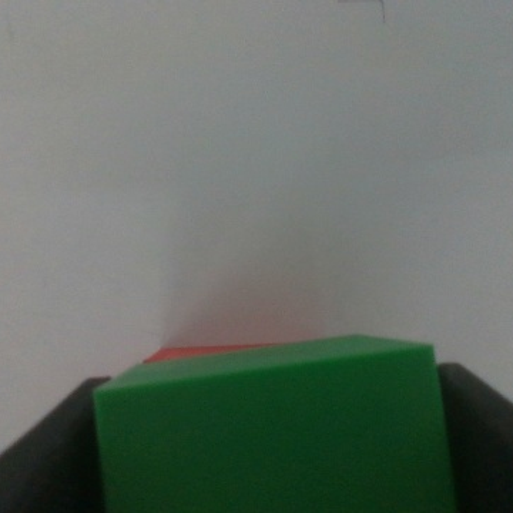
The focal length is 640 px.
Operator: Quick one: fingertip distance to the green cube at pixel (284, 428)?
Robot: Approximately 2.0 centimetres
